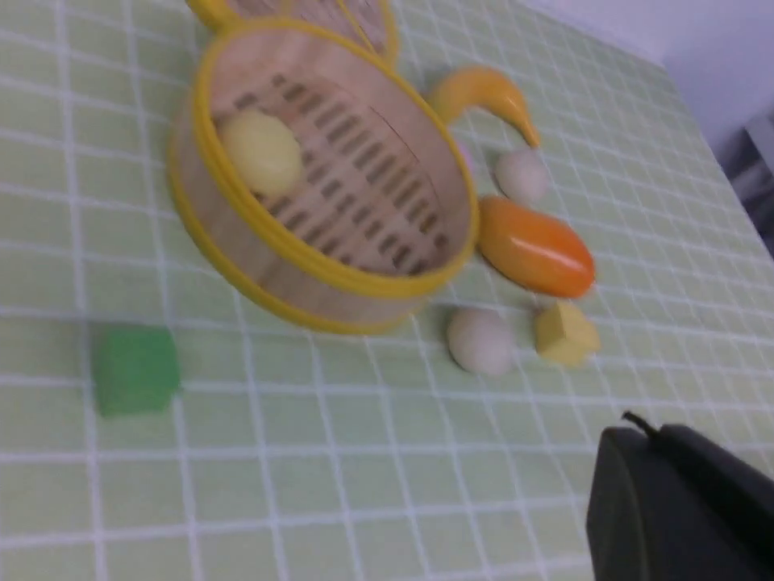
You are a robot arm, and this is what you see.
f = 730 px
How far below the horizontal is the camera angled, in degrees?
42
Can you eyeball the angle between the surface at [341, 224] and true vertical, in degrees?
87
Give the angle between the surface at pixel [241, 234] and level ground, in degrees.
87
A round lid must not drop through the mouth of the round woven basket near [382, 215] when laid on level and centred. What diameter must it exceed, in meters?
0.214
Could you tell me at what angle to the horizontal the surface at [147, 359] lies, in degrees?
0
